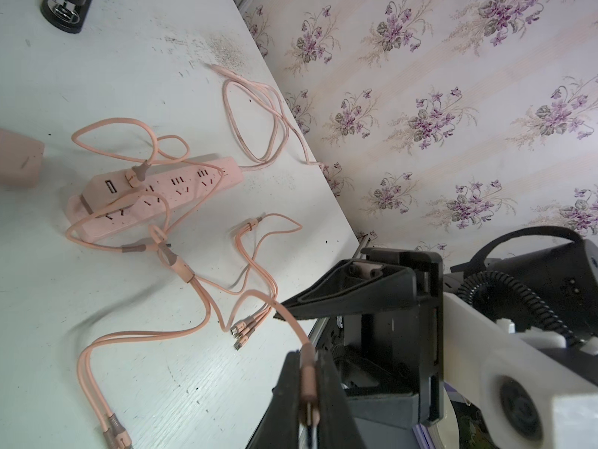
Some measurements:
The pink power strip @ (157, 195) is at a depth of thirty-one centimetres.
The pink power strip @ (157, 195) lies at a distance from the surface at (133, 119) of about twelve centimetres.
Between the surface at (470, 388) and the surface at (334, 154), the one that lies farther from the camera is the surface at (334, 154).
